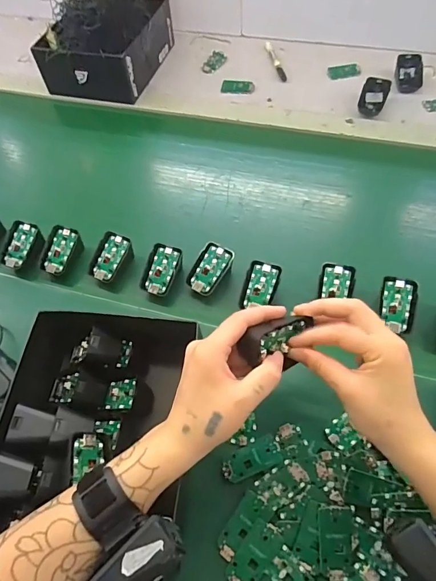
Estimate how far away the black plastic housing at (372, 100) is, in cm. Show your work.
Edges: (380, 78), (367, 118)
Actual span across the view ≈ 7.5 cm
Span in the image = √((380 - 367)² + (118 - 78)²) = 42 px
Focal length ≈ 400 px
Distance = focal length · actual span / span in the image = 400 · 7.5 / 42 = 71.4 cm
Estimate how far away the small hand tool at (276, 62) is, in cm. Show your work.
Edges: (266, 41), (285, 82)
Actual span across the view ≈ 9.1 cm
Span in the image = √((285 - 266)² + (82 - 41)²) = 45 px
Distance = focal length · actual span / span in the image = 400 · 9.1 / 45 = 80.9 cm
